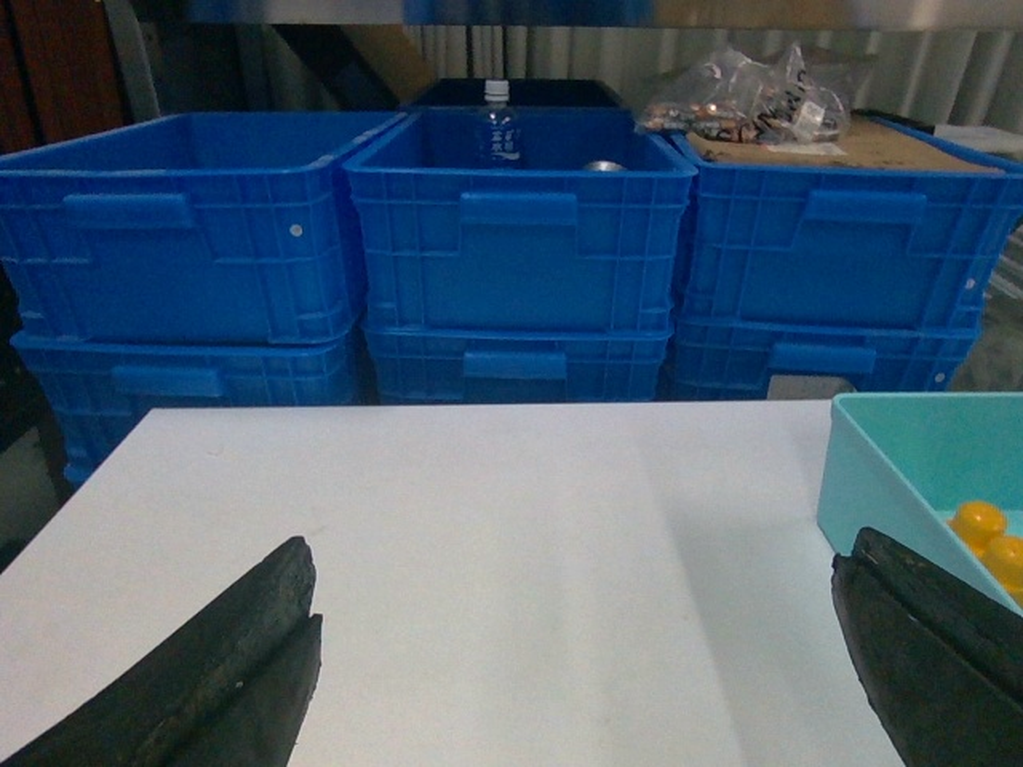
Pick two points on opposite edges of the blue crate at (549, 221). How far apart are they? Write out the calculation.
True span ≈ 28.4 cm
Opposite edges: (362, 221), (678, 221)
Span in the image = 678 - 362 = 316 px
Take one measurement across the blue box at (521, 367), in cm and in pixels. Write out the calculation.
True span ≈ 28.7 cm
Opposite edges: (374, 365), (657, 370)
Span in the image = sqrt((657 - 374)^2 + (370 - 365)^2) = 283 px
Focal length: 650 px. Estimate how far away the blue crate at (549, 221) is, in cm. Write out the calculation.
Distance = focal length * true span / span in the image = 650 * 28.4 / 316 = 58.4 cm
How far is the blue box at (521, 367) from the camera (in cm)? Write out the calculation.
Distance = focal length * true span / span in the image = 650 * 28.7 / 283 = 65.9 cm
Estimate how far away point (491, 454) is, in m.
0.545
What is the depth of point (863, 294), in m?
0.641
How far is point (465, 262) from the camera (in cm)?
59.9
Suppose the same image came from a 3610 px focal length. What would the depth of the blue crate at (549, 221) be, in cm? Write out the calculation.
Distance = focal length * true span / span in the image = 3610 * 28.4 / 316 = 324.4 cm
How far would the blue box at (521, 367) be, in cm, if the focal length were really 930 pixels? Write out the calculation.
Distance = focal length * true span / span in the image = 930 * 28.7 / 283 = 94.3 cm
